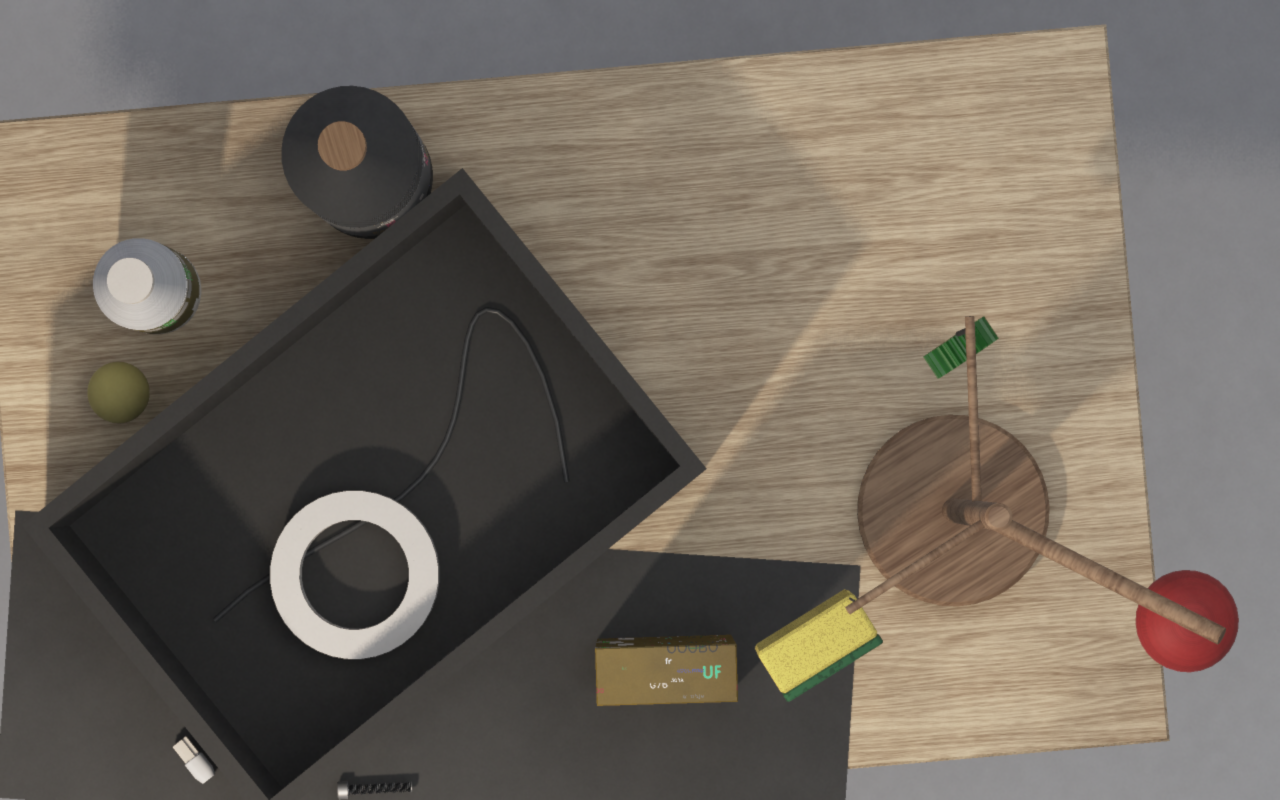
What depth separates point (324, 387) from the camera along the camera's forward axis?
3.220 metres

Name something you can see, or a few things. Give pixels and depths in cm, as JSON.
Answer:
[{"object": "ball", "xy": [118, 392], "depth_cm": 318.1}, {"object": "bottle", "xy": [355, 160], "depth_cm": 291.5}]

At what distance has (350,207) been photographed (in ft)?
9.768

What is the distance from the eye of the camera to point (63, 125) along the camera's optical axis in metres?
3.226

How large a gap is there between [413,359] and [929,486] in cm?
36.9

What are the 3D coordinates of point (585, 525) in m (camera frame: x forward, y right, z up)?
(3.219, -0.038, -0.087)

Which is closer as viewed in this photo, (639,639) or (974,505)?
(974,505)

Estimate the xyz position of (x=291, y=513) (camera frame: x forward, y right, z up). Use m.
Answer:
(3.219, -0.242, -0.079)

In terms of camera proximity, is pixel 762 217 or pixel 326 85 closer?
pixel 762 217

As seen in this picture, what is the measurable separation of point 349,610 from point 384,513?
7.8cm

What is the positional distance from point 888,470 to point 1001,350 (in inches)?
4.57

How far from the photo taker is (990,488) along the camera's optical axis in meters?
3.209

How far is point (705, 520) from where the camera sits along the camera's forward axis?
10.572 feet

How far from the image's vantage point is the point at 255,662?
3.217 meters

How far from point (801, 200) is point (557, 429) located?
9.18 inches

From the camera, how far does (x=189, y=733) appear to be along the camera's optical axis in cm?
322.0

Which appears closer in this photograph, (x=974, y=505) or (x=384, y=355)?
(x=974, y=505)

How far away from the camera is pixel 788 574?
126.83 inches
